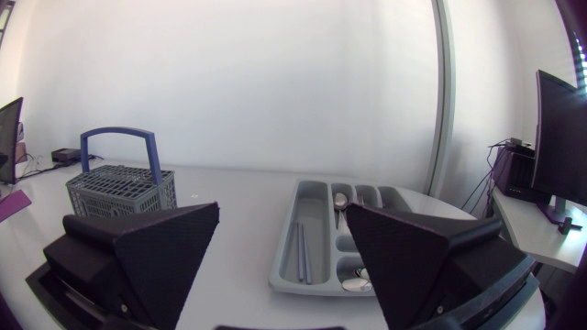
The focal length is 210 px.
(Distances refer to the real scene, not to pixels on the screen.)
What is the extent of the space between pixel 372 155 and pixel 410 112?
10.31 inches

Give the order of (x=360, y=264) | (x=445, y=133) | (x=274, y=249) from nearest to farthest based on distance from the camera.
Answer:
(x=360, y=264)
(x=274, y=249)
(x=445, y=133)

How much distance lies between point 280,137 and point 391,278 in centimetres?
74.6

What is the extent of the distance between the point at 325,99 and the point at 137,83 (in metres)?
0.828

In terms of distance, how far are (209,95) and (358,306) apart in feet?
2.618

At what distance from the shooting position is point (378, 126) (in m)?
0.790

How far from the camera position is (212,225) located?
92 millimetres

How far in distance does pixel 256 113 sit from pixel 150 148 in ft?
1.696

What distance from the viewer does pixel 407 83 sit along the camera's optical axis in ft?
2.458

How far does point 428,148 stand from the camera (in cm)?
81.3

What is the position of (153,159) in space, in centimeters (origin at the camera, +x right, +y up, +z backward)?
(-21.7, -0.8, -29.6)

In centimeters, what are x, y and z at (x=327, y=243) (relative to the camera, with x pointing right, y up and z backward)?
(7.3, -15.1, -32.7)

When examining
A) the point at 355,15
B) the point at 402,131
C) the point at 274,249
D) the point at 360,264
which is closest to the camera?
the point at 360,264

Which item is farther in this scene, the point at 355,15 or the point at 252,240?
the point at 355,15

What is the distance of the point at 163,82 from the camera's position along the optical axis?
0.735 metres

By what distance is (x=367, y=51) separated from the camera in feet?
2.369

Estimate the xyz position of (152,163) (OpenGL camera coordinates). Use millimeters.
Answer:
(-220, -15, -297)

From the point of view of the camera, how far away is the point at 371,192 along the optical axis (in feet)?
1.700

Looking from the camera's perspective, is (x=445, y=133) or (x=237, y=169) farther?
(x=237, y=169)

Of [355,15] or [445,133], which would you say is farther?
[355,15]

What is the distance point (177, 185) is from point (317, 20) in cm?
79.0

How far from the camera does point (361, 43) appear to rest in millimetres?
714

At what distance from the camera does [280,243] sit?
31.1 centimetres
